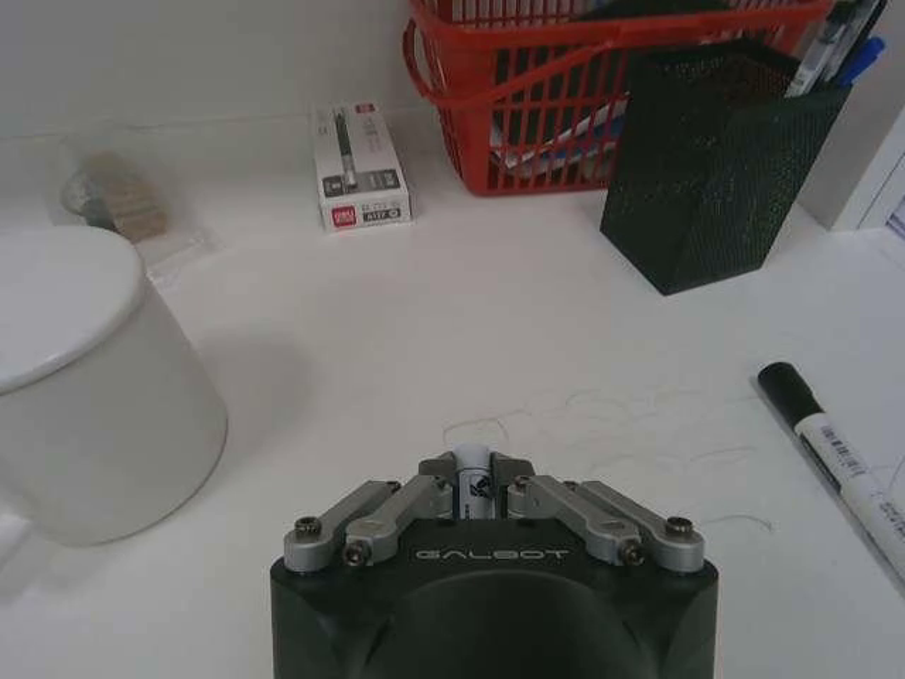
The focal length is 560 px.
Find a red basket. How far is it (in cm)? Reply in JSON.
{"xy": [526, 84], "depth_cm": 30.5}
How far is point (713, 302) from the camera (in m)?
0.315
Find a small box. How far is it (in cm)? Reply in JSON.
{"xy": [362, 190], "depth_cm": 35.8}
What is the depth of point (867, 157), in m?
0.326
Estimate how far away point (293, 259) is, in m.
0.347
